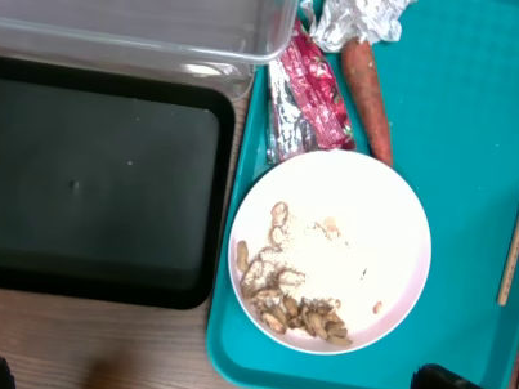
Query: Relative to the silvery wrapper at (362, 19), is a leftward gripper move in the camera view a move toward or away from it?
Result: away from
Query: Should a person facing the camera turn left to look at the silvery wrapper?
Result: yes
